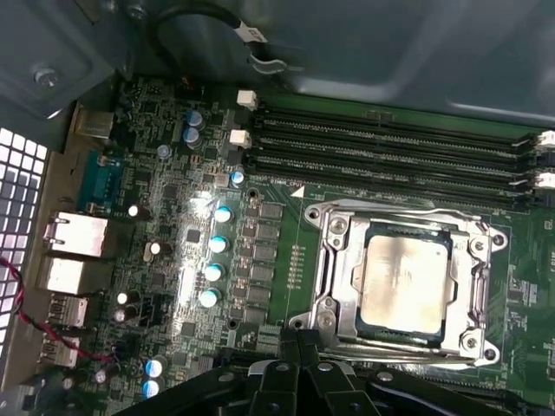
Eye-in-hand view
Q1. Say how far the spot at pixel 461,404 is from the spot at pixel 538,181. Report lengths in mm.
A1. 120 mm

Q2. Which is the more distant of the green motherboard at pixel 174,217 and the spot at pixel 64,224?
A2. the green motherboard at pixel 174,217

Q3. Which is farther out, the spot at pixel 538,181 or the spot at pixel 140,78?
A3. the spot at pixel 140,78

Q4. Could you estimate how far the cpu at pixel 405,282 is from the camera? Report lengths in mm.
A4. 165 mm

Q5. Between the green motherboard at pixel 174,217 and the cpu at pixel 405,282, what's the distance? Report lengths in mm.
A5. 120 mm

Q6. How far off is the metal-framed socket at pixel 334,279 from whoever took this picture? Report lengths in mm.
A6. 168 mm

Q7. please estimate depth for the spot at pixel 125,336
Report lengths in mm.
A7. 169 mm

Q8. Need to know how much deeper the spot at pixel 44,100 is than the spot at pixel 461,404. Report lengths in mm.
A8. 30 mm

